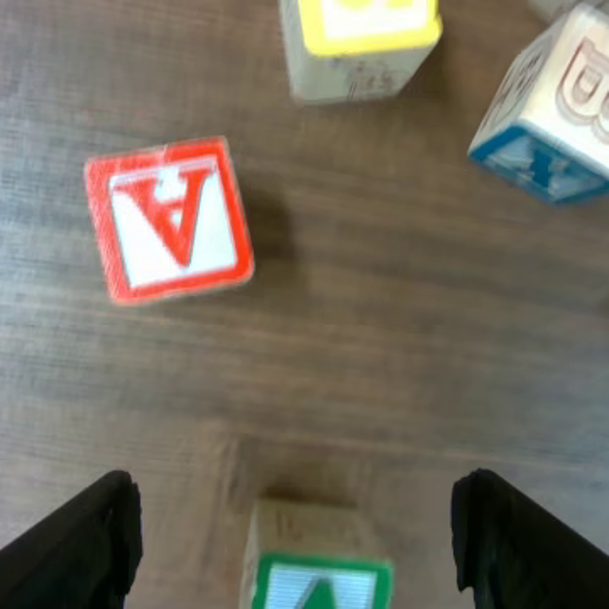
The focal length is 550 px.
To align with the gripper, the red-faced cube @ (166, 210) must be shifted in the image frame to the right.
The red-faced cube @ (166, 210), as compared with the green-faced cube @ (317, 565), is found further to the left in the image.
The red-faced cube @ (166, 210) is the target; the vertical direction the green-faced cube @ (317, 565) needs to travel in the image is up.
